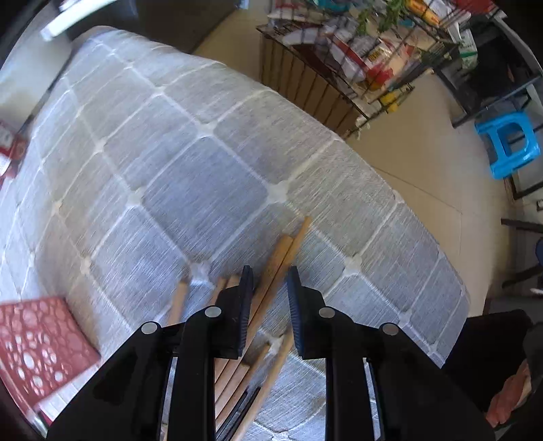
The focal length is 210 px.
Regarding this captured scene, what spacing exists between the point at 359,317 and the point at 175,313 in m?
0.125

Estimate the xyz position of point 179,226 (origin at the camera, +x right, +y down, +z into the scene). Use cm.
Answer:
(-5.9, 0.3, 12.6)

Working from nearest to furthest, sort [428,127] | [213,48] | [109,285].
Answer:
[109,285] → [213,48] → [428,127]

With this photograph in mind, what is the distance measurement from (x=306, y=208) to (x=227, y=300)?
0.078 metres

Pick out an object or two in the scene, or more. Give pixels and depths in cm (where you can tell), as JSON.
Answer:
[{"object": "blue stool", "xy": [509, 146]}, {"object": "grey checked tablecloth", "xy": [204, 190], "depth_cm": 13.0}, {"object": "red perforated basket", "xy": [37, 343]}]

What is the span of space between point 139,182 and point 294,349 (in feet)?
0.514

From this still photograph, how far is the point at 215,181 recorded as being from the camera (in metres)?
0.132

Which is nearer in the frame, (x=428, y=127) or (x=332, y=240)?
(x=332, y=240)

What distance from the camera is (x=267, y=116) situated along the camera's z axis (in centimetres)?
14.3

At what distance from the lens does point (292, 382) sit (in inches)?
4.57

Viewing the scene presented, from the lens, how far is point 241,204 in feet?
0.432

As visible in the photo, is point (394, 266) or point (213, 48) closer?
point (394, 266)

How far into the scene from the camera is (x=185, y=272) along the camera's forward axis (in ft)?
0.400

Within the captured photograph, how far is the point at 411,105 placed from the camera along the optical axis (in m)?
0.598

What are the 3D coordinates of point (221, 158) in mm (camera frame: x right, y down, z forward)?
(-33, -43, 135)

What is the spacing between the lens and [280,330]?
122mm

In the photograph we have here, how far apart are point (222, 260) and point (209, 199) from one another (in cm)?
4.0

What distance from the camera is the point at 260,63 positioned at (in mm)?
392
